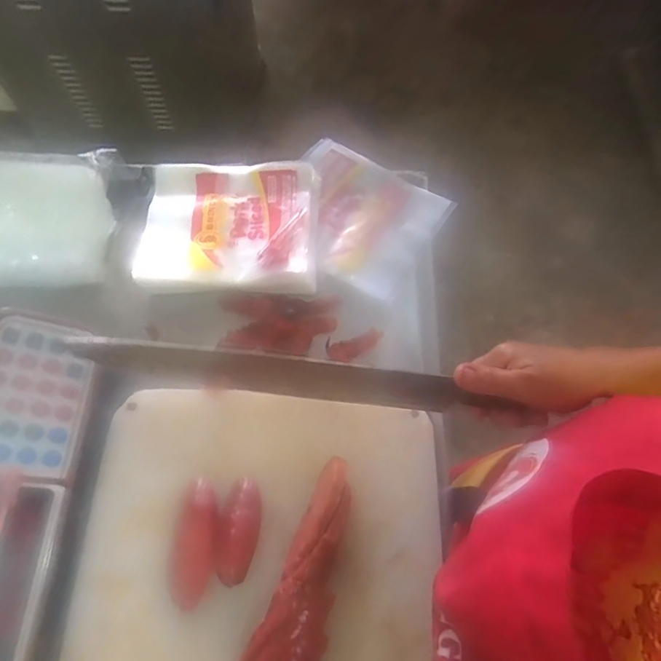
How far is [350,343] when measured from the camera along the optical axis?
0.49m

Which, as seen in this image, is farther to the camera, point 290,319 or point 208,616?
point 290,319

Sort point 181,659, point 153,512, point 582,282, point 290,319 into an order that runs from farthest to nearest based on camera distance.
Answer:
point 582,282, point 290,319, point 153,512, point 181,659

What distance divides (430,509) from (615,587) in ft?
0.68

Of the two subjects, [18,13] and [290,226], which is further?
[18,13]

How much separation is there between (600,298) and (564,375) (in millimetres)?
1382

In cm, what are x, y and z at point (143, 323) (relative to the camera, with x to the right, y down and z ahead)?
(-19.6, -0.7, 49.8)

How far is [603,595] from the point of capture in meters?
0.21

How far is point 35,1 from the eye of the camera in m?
1.14

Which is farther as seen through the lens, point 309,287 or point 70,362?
point 309,287

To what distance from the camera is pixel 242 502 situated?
1.313 feet

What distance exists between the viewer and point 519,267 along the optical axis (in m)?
1.66

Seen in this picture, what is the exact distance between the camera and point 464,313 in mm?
1540

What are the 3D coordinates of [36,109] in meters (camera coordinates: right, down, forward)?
(-0.875, -0.657, 1.413)

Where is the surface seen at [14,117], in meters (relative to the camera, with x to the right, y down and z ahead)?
(-1.106, -0.745, 1.662)

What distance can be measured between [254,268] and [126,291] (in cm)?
14.0

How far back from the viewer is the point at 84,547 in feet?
1.33

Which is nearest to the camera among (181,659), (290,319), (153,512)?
(181,659)

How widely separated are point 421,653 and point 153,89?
4.872ft

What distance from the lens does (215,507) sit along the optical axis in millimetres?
403

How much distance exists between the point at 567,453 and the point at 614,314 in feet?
4.82

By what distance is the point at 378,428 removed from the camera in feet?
1.42

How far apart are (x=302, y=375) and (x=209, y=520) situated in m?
0.17
